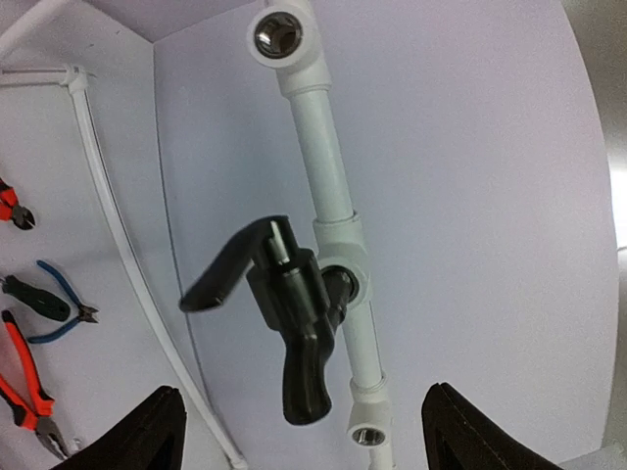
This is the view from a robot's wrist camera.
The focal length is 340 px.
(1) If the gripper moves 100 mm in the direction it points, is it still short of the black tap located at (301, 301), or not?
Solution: no
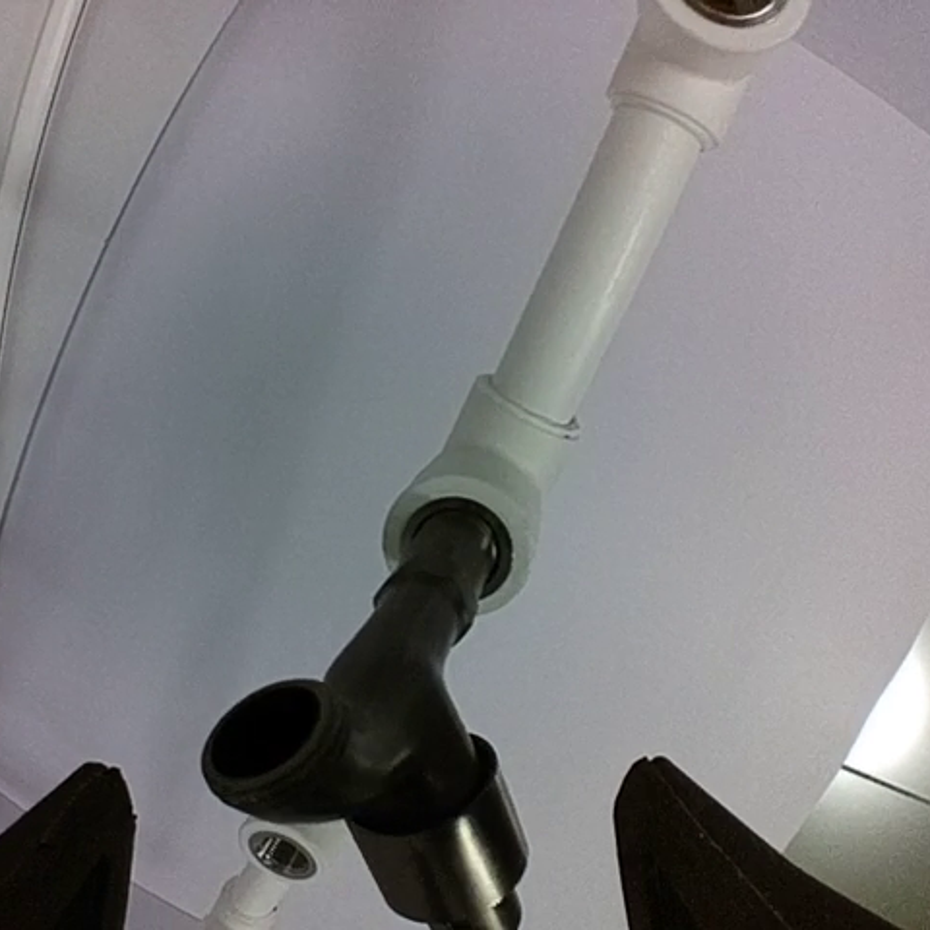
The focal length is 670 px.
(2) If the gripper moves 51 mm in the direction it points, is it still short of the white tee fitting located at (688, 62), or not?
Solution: yes
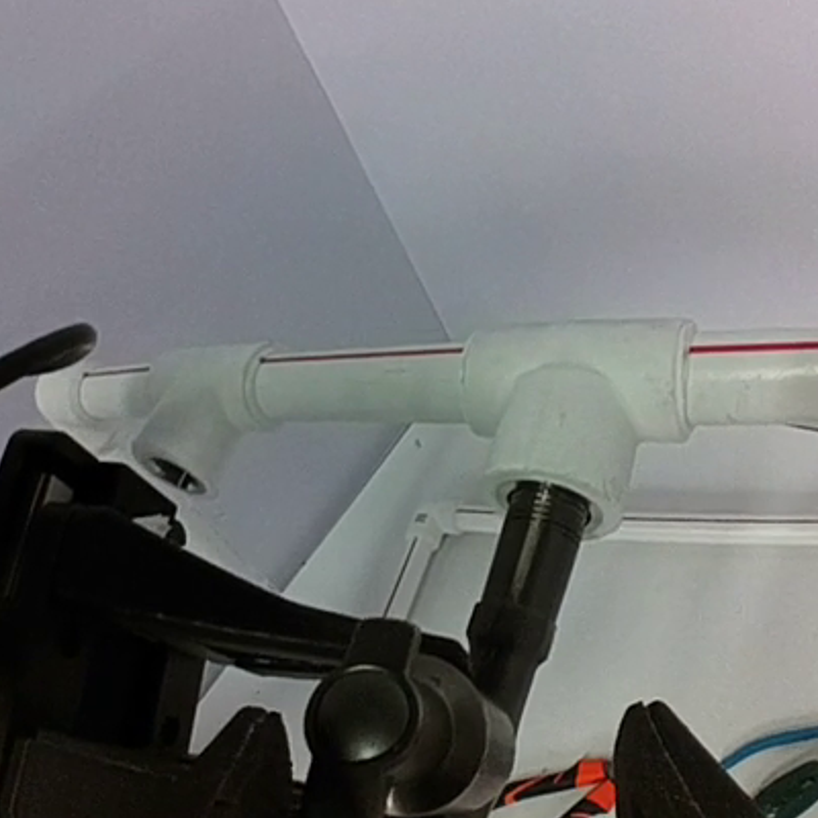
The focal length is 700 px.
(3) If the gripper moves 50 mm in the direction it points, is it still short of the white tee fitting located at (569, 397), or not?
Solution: yes
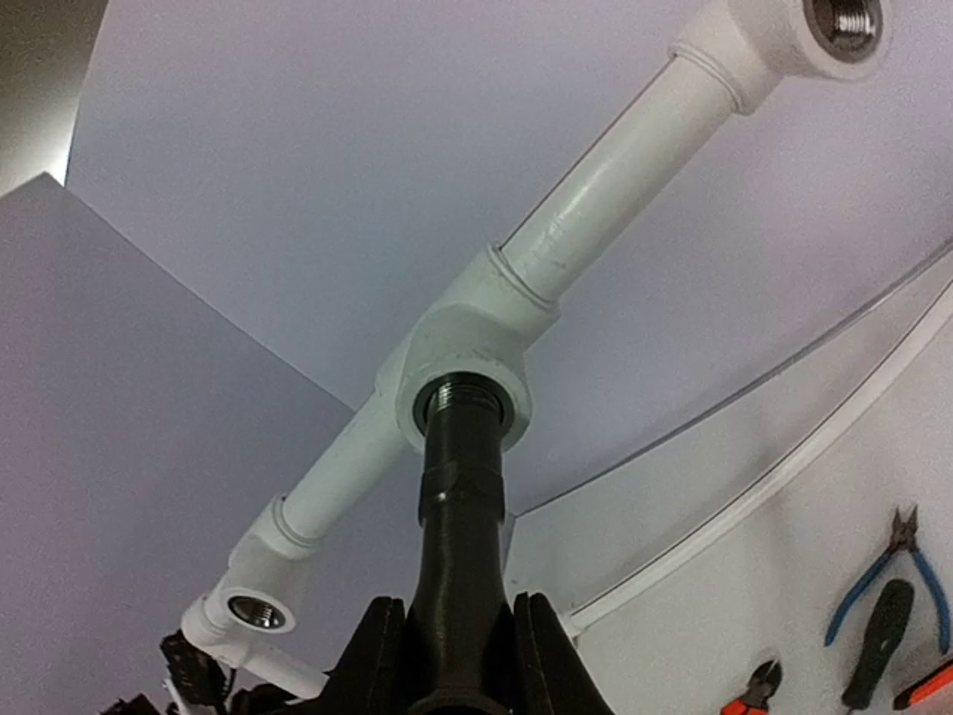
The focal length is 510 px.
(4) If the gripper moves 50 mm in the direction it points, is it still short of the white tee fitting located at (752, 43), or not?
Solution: yes
